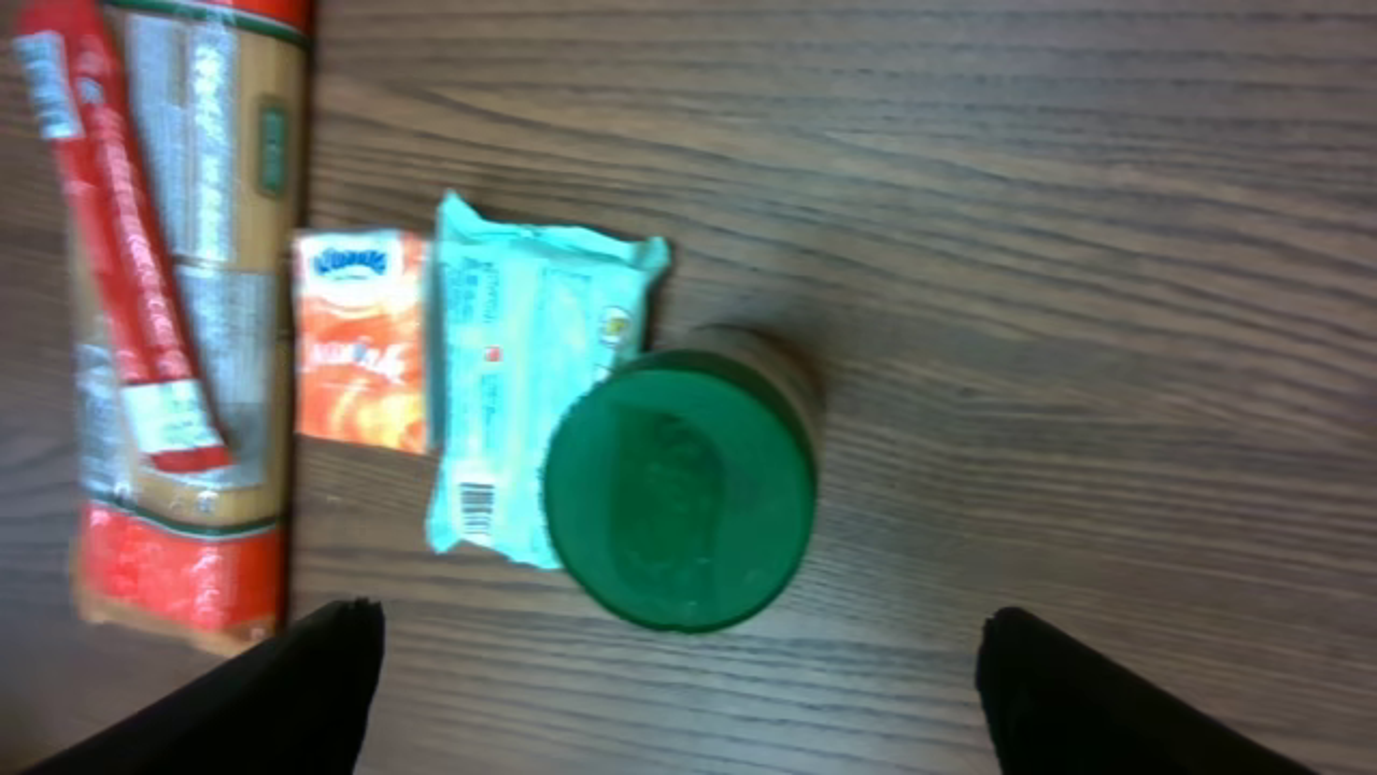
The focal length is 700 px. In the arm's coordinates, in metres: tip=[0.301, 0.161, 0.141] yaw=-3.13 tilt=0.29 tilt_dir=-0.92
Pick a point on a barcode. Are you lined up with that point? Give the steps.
Barcode: at (476, 494)
Where the gripper would land: (735, 484)
Gap right in the picture ≈ -0.096 m
Gap up in the picture ≈ -0.032 m
Picture right, in the arm's axes = (cos(yaw), sin(yaw)) = (cos(-3.13), sin(-3.13)) = (-1.000, -0.012)
Picture up, in the arm's axes = (-sin(yaw), cos(yaw)) = (0.012, -1.000)
Move = gap right · picture right + gap up · picture up = -0.096 · (-1.000, -0.012) + (-0.032) · (0.012, -1.000) = (0.096, 0.033) m
Target = tip + move = (0.301, 0.161) + (0.096, 0.033) = (0.397, 0.194) m
Length of the move = √(0.096² + 0.033²) = 0.102 m
Lined up (within 0.02 m)? 0.102 ≥ 0.02, so no
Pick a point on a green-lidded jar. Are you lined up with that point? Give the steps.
Green-lidded jar: at (680, 463)
Where the gripper would land: (735, 484)
Gap right in the picture ≈ -0.013 m
Gap up in the picture ≈ 0.004 m
Picture right, in the arm's axes = (cos(yaw), sin(yaw)) = (cos(-3.13), sin(-3.13)) = (-1.000, -0.012)
Picture up, in the arm's axes = (-sin(yaw), cos(yaw)) = (0.012, -1.000)
Move = gap right · picture right + gap up · picture up = -0.013 · (-1.000, -0.012) + 0.004 · (0.012, -1.000) = (0.013, -0.004) m
Target = tip + move = (0.301, 0.161) + (0.013, -0.004) = (0.314, 0.157) m
Length of the move = √(0.013² + (-0.004)²) = 0.014 m
Lined up (within 0.02 m)? 0.014 < 0.02, so yes
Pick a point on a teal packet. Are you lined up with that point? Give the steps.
Teal packet: at (538, 291)
Where the gripper would land: (735, 484)
Gap right in the picture ≈ -0.069 m
Gap up in the picture ≈ 0.039 m
Picture right, in the arm's axes = (cos(yaw), sin(yaw)) = (cos(-3.13), sin(-3.13)) = (-1.000, -0.012)
Picture up, in the arm's axes = (-sin(yaw), cos(yaw)) = (0.012, -1.000)
Move = gap right · picture right + gap up · picture up = -0.069 · (-1.000, -0.012) + 0.039 · (0.012, -1.000) = (0.069, -0.038) m
Target = tip + move = (0.301, 0.161) + (0.069, -0.038) = (0.370, 0.123) m
Length of the move = √(0.069² + (-0.038)²) = 0.079 m
Lined up (within 0.02 m)? 0.079 ≥ 0.02, so no
